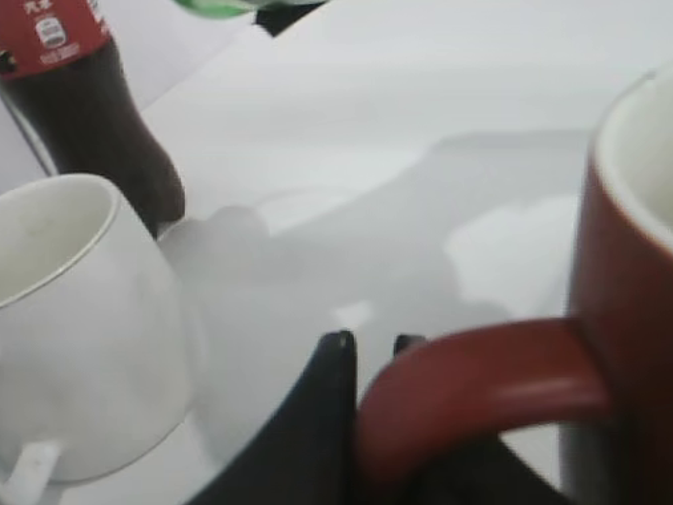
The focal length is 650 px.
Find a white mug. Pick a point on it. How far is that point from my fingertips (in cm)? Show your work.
Where the fingertips would meet: pixel (370, 378), depth ≈ 12.0 cm
White mug: pixel (60, 318), depth ≈ 22.3 cm
Ahead = object depth - fingertip depth = 22.3 - 12.0 = 10.3 cm
Right of the fingertips ≈ -10.3 cm
Down from the fingertips ≈ 0.6 cm
Total distance = √(ahead² + right² + down²) = √(10.3² + (-10.3)² + 0.6²) = 14.6 cm
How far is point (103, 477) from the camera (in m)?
0.25
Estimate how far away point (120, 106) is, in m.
0.35
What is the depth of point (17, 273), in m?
0.28
